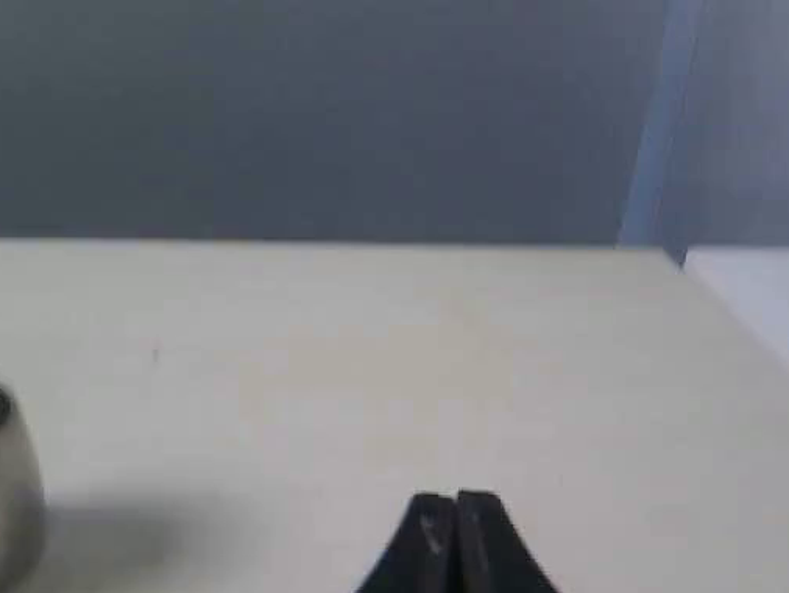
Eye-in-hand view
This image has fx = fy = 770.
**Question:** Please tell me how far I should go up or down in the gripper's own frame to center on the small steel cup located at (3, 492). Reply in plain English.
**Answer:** For the arm to point straight at the small steel cup located at (3, 492), its up/down shift in gripper coordinates is 9.8 cm down.

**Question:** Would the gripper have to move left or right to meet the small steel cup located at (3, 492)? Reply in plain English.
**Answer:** In this image, the small steel cup located at (3, 492) sits on the gripper's left.

